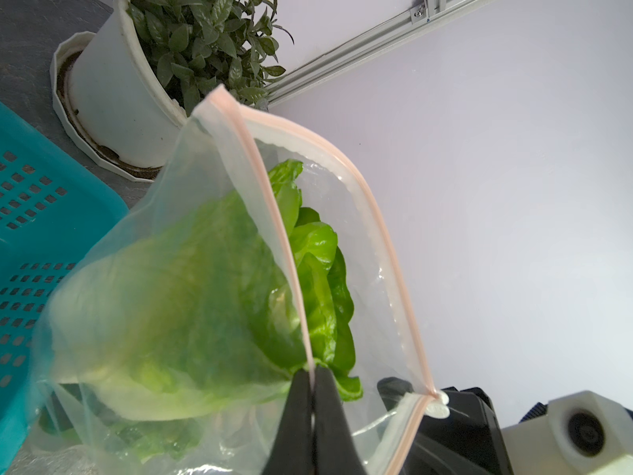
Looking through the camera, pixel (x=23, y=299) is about 0.192 metres away.
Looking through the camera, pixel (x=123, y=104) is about 0.239 metres away.
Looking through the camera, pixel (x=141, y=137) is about 0.268 metres away.
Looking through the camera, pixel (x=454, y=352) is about 0.607 metres away.
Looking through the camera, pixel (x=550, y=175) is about 0.511 metres away.
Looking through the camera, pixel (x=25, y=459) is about 0.211 metres away.
